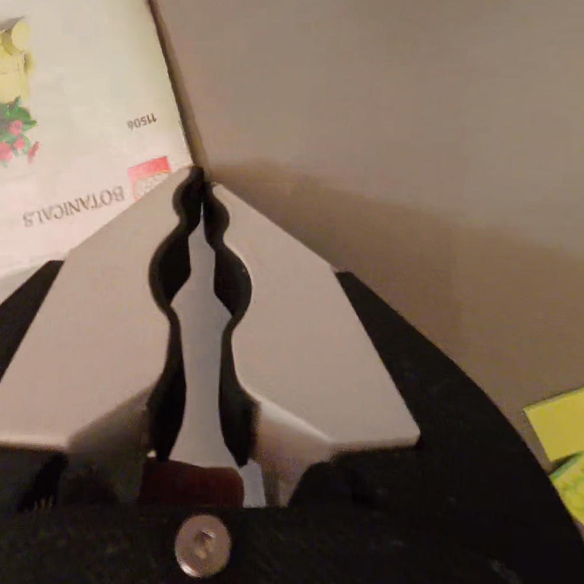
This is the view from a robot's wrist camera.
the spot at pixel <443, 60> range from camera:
0.15 metres.
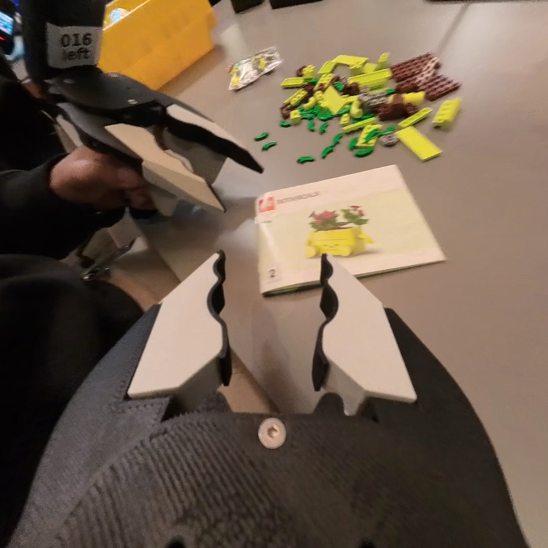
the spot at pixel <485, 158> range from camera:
0.19 metres.
